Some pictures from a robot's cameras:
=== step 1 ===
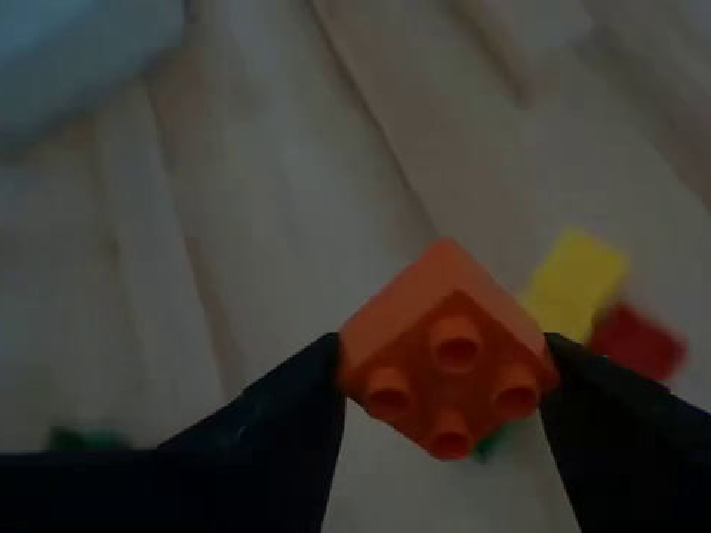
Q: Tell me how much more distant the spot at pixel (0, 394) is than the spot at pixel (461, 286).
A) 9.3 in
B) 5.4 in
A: A
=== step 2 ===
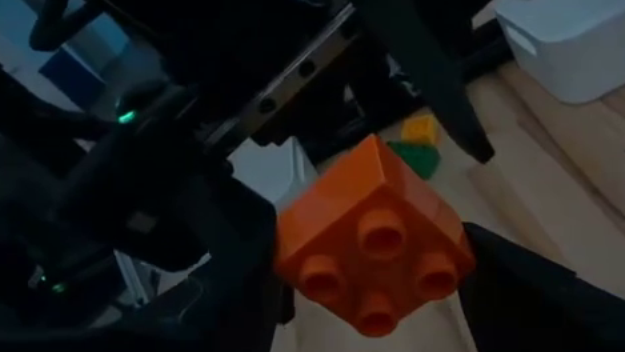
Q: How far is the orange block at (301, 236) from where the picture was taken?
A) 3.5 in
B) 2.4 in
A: A
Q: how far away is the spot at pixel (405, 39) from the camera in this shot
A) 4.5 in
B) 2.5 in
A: A
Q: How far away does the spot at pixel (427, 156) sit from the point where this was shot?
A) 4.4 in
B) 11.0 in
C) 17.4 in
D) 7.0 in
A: C
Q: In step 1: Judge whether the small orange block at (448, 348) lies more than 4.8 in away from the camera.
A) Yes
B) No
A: B
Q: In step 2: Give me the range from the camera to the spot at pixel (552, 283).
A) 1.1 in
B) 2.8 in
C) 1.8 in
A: B
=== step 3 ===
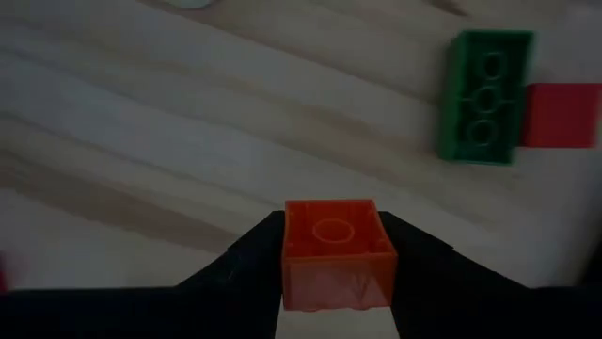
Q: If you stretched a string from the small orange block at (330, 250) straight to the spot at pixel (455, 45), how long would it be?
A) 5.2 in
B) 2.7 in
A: A
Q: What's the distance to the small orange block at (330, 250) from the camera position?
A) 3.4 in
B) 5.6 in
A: A
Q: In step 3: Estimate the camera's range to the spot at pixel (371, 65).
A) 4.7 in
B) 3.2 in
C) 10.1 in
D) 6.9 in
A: D
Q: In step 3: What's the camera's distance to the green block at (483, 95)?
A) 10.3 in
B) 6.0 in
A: B
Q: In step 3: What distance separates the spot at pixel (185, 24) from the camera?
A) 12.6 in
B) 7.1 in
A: B
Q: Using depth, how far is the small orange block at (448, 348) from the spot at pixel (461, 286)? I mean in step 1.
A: 0.4 in
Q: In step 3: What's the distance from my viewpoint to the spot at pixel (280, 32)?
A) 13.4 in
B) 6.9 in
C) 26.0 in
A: B
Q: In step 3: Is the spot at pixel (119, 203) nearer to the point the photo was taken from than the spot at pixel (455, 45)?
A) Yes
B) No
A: B
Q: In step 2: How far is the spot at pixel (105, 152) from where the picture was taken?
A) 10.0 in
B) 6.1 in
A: B
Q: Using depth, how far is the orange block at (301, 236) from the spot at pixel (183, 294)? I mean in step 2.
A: 1.1 in
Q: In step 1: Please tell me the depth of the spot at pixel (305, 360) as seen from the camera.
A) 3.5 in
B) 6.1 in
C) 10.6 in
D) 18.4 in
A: A
